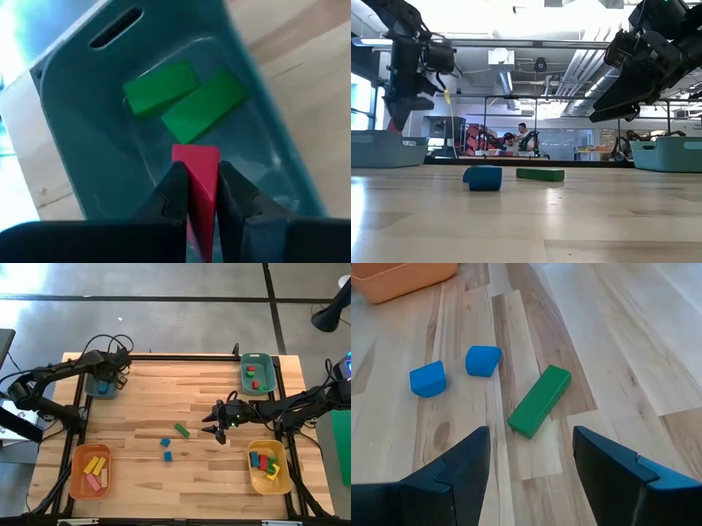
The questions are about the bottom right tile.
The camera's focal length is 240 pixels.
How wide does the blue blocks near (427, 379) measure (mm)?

about 41 millimeters

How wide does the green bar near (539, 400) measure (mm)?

about 27 millimeters

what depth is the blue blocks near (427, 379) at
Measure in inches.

about 10.2 inches

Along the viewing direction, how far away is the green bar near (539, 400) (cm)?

about 22.0 centimeters

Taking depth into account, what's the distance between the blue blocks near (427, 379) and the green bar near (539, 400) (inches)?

about 5.0 inches

